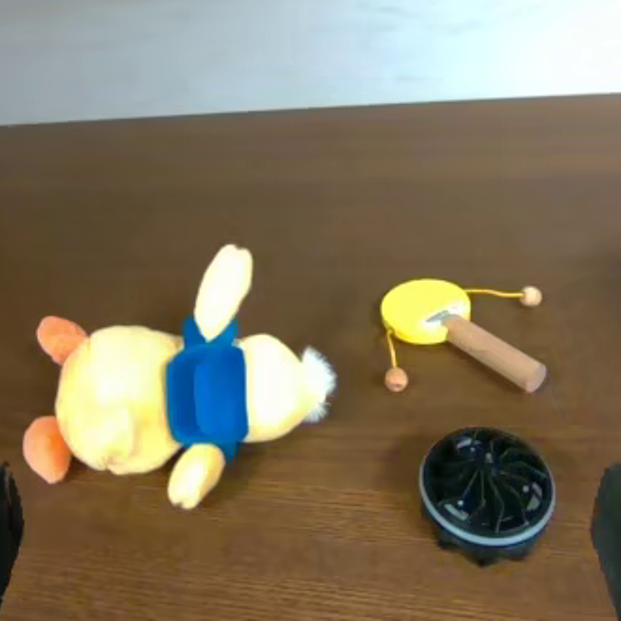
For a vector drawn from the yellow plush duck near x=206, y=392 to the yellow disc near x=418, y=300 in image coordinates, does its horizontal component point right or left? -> Right
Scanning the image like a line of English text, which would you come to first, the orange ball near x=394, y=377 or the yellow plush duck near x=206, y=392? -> The yellow plush duck
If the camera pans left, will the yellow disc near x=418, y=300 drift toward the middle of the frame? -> No
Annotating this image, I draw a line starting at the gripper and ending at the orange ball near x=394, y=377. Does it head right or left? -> Right
